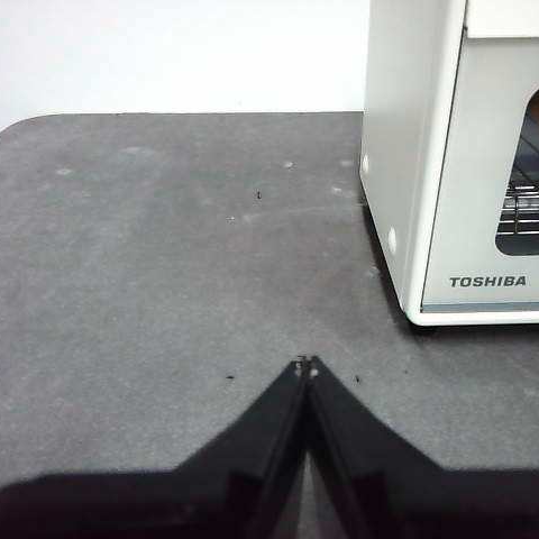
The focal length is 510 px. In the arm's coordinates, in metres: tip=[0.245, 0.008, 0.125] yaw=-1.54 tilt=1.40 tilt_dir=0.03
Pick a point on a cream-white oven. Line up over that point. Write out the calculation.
Cream-white oven: pixel (508, 168)
Going straight down, the gripper lands: below the image
Offset right in the image ≈ 0.092 m
Offset up in the image ≈ 0.134 m
Image right, in the arm's axes = (cos(yaw), sin(yaw)) = (cos(-1.54), sin(-1.54)) = (0.031, -1.000)
Image up, in the arm's axes = (-sin(yaw), cos(yaw)) = (1.000, 0.031)
Move = offset right · image right + offset up · image up = 0.092 · (0.031, -1.000) + 0.134 · (1.000, 0.031) = (0.137, -0.088) m
New position = tip + move = (0.245, 0.008) + (0.137, -0.088) = (0.382, -0.080) m
Length of the move = √(0.137² + (-0.088)²) = 0.163 m
Lined up already (within 0.02 m)? 0.163 ≥ 0.02, so no
